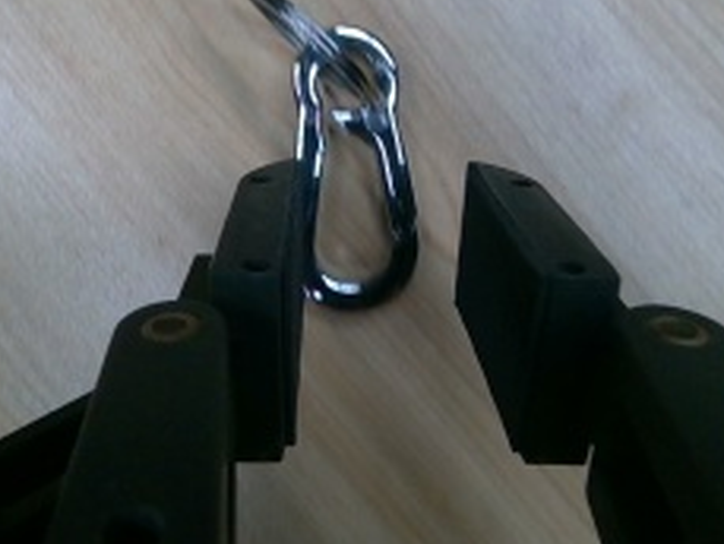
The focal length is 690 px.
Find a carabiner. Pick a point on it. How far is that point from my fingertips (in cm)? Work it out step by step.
Where the fingertips would meet: pixel (382, 235), depth ≈ 11.2 cm
Carabiner: pixel (346, 58), depth ≈ 12.3 cm
Forward = object depth - fingertip depth = 12.3 - 11.2 = 1.1 cm
Right of the fingertips ≈ -0.6 cm
Down from the fingertips ≈ -3.1 cm
Straight-line distance = sqrt(forward^2 + right^2 + down^2) = sqrt(1.1^2 + (-0.6)^2 + (-3.1)^2) = 3.3 cm
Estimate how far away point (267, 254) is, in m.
0.08
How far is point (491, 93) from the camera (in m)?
0.12
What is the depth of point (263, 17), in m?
0.12
